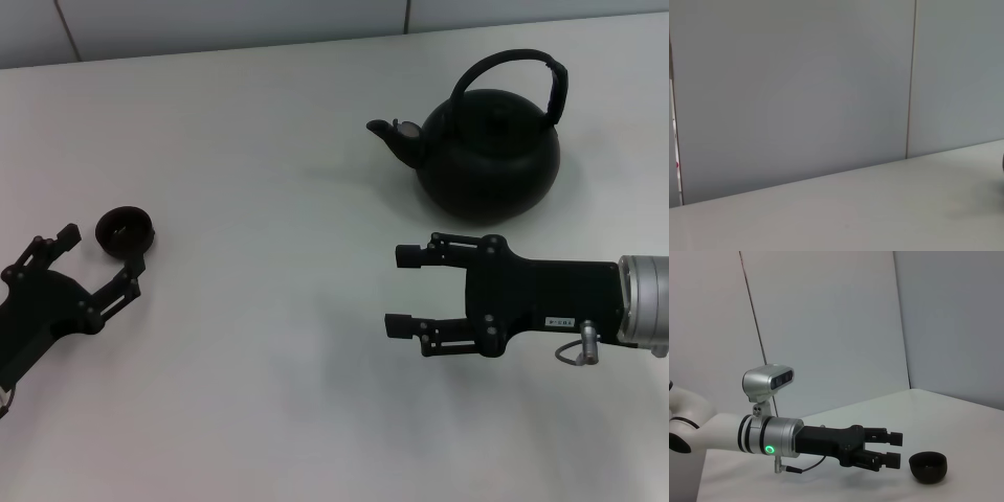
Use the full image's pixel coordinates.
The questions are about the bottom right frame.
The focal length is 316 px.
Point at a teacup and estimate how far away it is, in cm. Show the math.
Pixel: (927, 467)
Endpoints: (910, 467), (947, 467)
Size in pixels = 947 - 910 = 37 px
Physical size ~ 4.8 cm
Distance = focal length * physical size / size in pixels = 316 * 4.8 / 37 = 41.0 cm
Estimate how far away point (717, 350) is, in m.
0.748
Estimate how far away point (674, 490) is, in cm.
75.5
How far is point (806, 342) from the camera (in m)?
0.818
